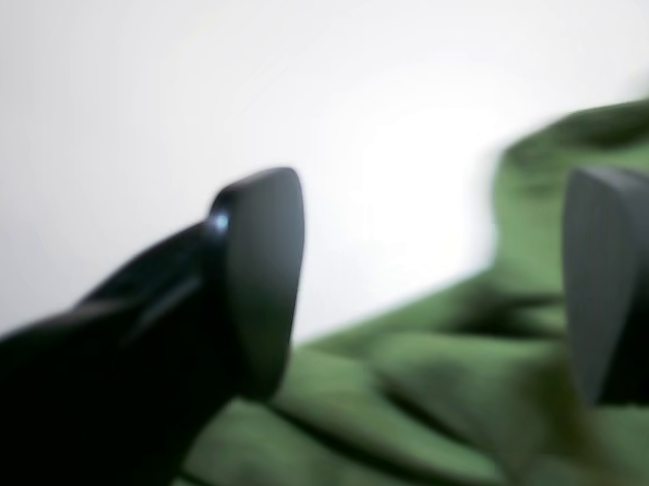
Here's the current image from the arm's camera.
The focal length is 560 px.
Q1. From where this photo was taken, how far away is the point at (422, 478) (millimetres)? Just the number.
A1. 177

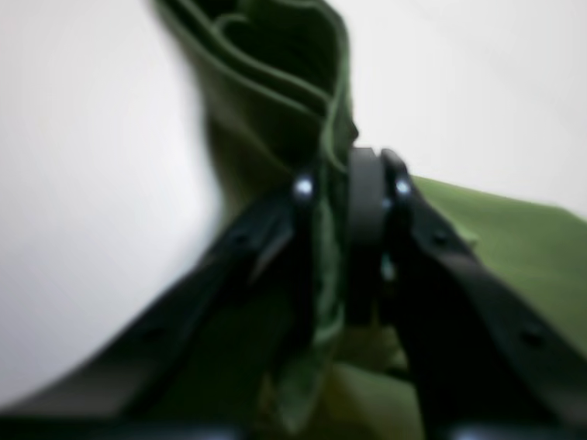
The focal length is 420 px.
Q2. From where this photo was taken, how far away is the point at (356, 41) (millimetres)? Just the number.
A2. 287

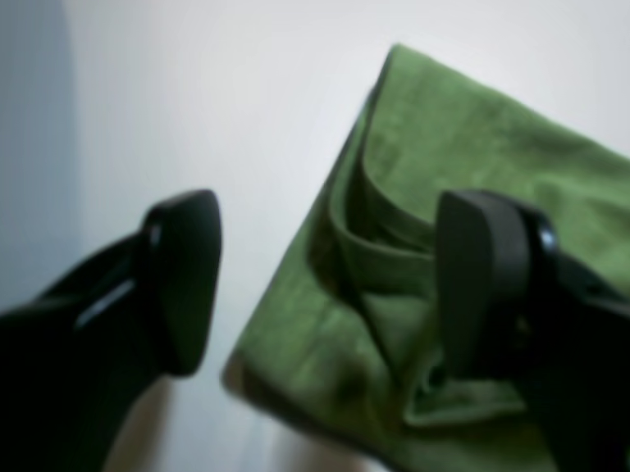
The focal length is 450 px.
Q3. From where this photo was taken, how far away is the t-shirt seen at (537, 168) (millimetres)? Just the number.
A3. 188

